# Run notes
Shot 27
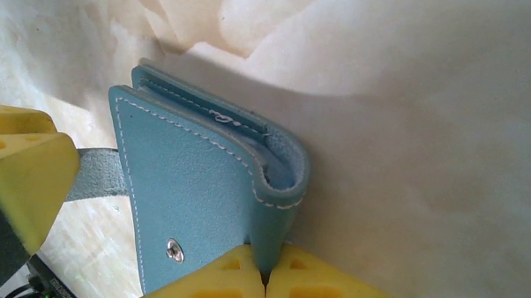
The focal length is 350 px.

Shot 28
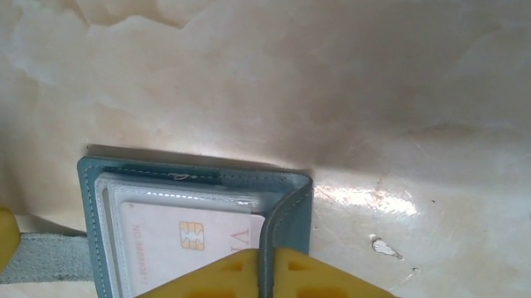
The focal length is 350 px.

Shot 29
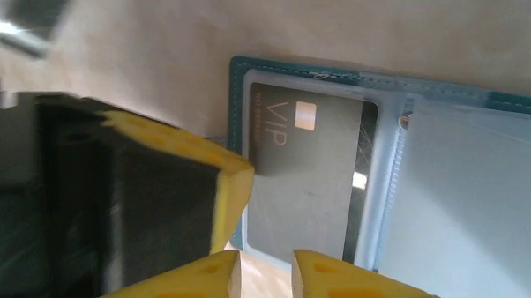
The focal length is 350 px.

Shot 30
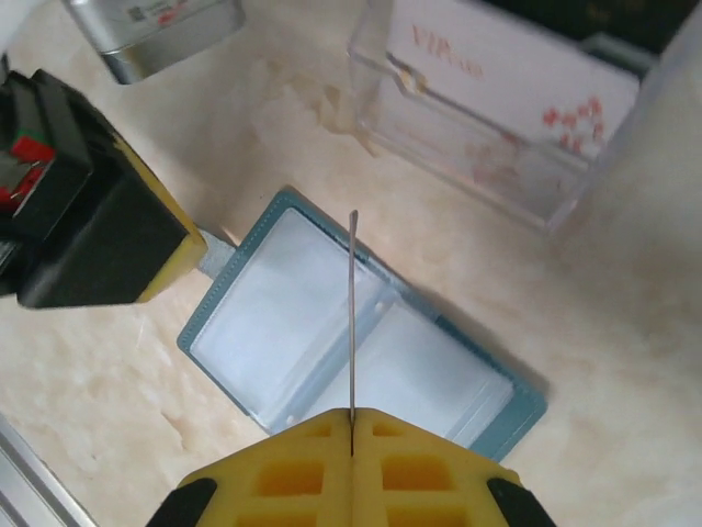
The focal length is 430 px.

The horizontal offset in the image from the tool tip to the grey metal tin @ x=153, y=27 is 5.3cm to the left.
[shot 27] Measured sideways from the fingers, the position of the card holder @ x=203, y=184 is 1.7cm to the left.
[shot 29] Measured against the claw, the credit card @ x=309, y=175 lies right.
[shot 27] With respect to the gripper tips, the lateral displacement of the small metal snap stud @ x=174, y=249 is 3.1cm to the left.
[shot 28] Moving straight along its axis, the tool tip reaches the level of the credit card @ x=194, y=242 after 3.3cm.
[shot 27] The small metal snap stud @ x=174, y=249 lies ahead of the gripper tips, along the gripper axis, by 1.9cm.
